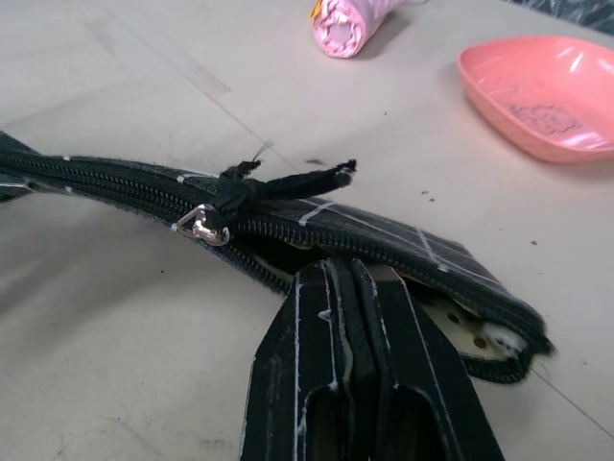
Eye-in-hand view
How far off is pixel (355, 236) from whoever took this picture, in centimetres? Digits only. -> 9.5
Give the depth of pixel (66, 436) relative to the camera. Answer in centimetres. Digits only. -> 15.0
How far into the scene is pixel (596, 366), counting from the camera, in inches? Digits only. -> 6.8
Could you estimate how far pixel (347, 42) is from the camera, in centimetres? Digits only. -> 32.8
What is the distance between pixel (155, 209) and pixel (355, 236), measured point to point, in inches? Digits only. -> 2.3
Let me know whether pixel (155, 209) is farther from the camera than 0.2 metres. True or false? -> False.
